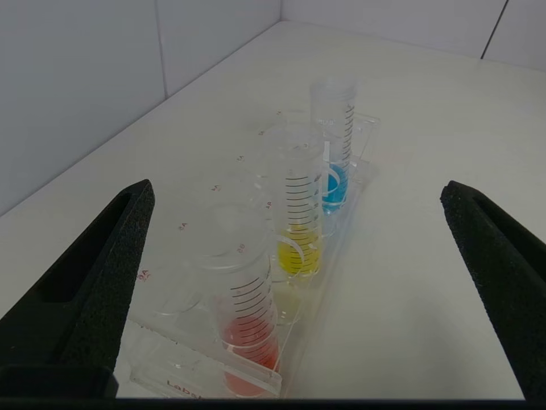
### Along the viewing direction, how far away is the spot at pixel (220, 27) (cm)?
52.8

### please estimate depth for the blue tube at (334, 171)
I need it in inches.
10.5

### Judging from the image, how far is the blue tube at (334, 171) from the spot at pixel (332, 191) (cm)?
1.7

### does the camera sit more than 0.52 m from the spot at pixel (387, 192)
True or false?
False.

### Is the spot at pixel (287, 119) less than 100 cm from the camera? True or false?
True.

